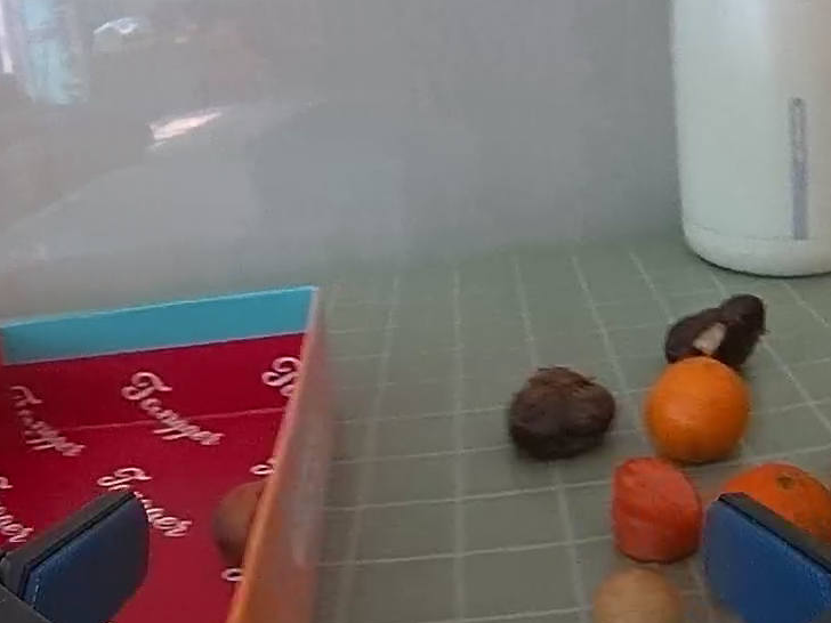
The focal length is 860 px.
After rotating the image 180 degrees, does the large orange mandarin at (x=698, y=410) appear to the left of the dark wrinkled round fruit at (x=557, y=414)?
Answer: yes
Of the dark wrinkled round fruit at (x=557, y=414) or the large orange mandarin at (x=698, y=410), which would a left-moving sweep hit last?
Answer: the dark wrinkled round fruit
